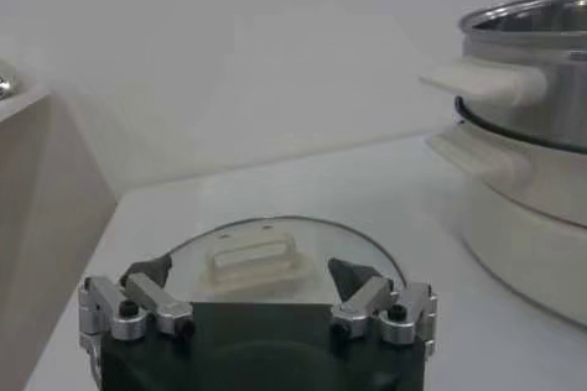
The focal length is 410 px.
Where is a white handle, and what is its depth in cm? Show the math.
Location: (504, 84)
Edge pixels: (428, 73), (546, 90)
Span in the image = sqrt((546 - 428)**2 + (90 - 73)**2) = 119 px
Real span ~ 7.9 cm
Distance = focal length * real span / span in the image = 410 * 7.9 / 119 = 27.2 cm
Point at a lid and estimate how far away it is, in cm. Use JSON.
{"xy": [263, 260], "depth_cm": 38.4}
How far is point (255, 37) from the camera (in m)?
0.618
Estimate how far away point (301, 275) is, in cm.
37.5
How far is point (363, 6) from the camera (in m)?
0.604
